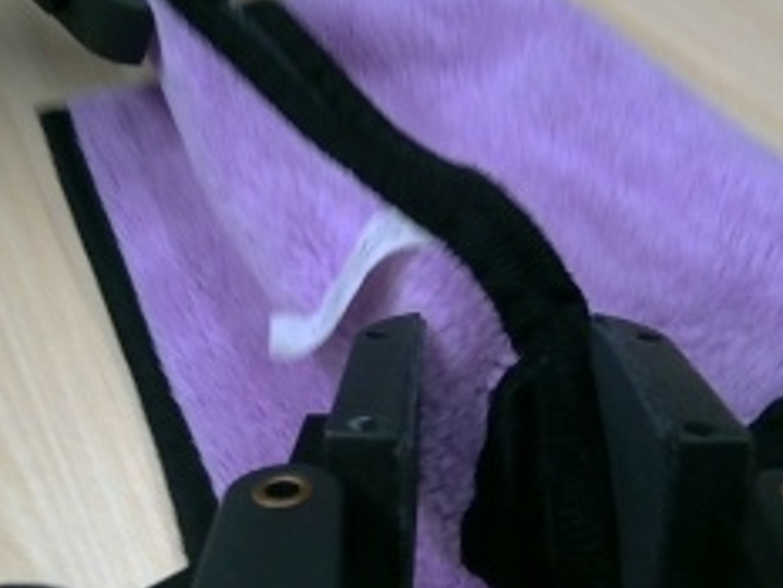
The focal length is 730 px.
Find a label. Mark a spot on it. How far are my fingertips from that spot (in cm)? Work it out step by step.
Where the fingertips would meet: pixel (490, 361), depth ≈ 11.2 cm
Label: pixel (344, 304), depth ≈ 13.5 cm
Forward = object depth - fingertip depth = 13.5 - 11.2 = 2.3 cm
Right of the fingertips ≈ -2.5 cm
Down from the fingertips ≈ -0.9 cm
Total distance = sqrt(forward^2 + right^2 + down^2) = sqrt(2.3^2 + (-2.5)^2 + (-0.9)^2) = 3.5 cm
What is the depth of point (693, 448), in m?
0.072
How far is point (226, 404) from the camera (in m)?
0.162
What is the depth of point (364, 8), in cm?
21.2
